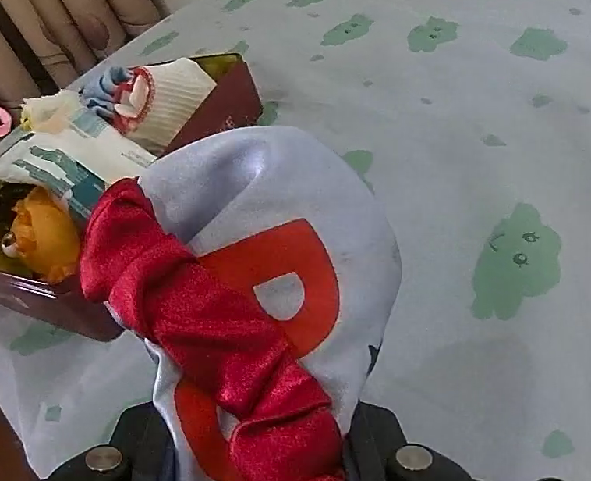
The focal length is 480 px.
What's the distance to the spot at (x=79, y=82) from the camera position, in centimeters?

Somewhere near 59.4 centimeters.

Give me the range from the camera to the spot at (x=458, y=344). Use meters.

0.205 meters from the camera.

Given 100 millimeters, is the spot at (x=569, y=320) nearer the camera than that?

No

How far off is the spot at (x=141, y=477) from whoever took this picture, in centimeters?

The spot at (x=141, y=477) sits about 7.3 centimeters away.

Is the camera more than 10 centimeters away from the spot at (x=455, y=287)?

Yes

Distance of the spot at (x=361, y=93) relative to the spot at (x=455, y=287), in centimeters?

About 19.7 centimeters.

